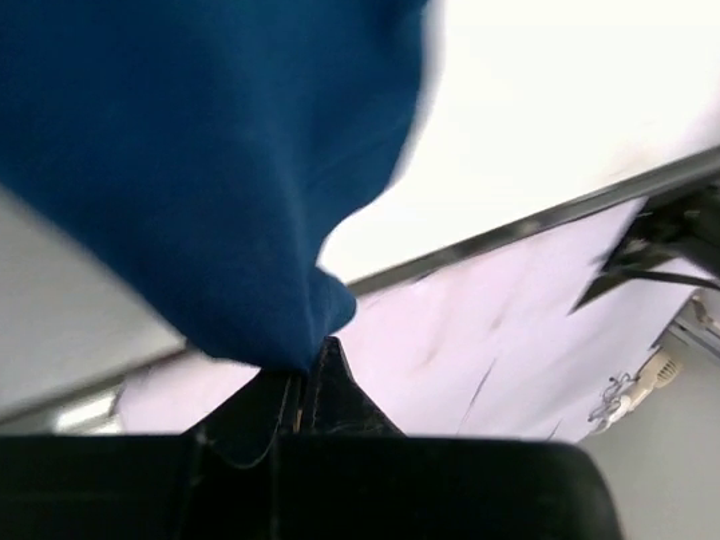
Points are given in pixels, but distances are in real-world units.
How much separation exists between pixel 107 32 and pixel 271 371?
0.088 meters

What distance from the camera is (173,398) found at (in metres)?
0.224

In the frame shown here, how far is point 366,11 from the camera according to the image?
0.165 metres

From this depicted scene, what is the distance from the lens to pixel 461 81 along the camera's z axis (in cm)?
21.3

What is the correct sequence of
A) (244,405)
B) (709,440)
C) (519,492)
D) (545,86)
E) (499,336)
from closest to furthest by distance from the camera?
(519,492) → (244,405) → (545,86) → (499,336) → (709,440)

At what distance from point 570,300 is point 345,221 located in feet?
1.006

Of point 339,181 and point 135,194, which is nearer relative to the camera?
point 135,194

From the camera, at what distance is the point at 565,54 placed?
24.4cm

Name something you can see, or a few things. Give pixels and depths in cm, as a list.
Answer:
- blue shirt (181, 136): 14.2 cm

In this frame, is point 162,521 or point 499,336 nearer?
point 162,521

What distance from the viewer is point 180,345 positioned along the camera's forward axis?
0.208m

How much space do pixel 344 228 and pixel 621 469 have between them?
942 millimetres

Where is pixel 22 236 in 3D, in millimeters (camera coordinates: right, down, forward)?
(-96, -10, 143)

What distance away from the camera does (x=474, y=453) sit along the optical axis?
1.33 inches

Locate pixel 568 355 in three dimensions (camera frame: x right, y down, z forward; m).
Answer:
(0.223, 0.092, 0.572)

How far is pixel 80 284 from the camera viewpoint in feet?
0.537

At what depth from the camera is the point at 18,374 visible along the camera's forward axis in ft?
0.555

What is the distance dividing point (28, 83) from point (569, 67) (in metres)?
0.226
